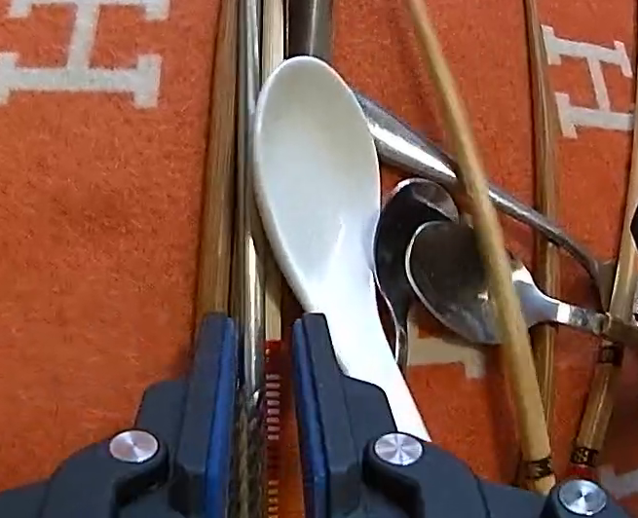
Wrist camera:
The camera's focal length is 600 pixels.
### What's the range from the camera to the white ceramic spoon at (315, 166) (centimetres)? No need to be exact. Return JSON.
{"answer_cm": 14}

### Not the pixel distance, the real one: how far is the white ceramic spoon at (315, 166) from the orange cloth at (81, 205) (centimetres)? No need to be exact. Return JSON.
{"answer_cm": 6}

### what depth is point (495, 450) at
(in centimetres) No need to be exact. Return JSON.
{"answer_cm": 15}

### So how far away from us is the orange cloth at (81, 205) in this picture (centimetres)? No need to be exact. Return JSON.
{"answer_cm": 14}

### Range to point (96, 367) (centimetres)? No need to be exact. Return JSON.
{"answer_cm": 13}

### please estimate depth for point (3, 483)
(in centimetres) No need to be exact. Return JSON.
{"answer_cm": 12}

### From the camera, how far is point (140, 218) (centimetres)? No need to be exact. Return JSON.
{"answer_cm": 14}

### checking depth order, point (389, 512) or point (4, 241) nearer the camera? Return JSON.
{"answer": "point (389, 512)"}

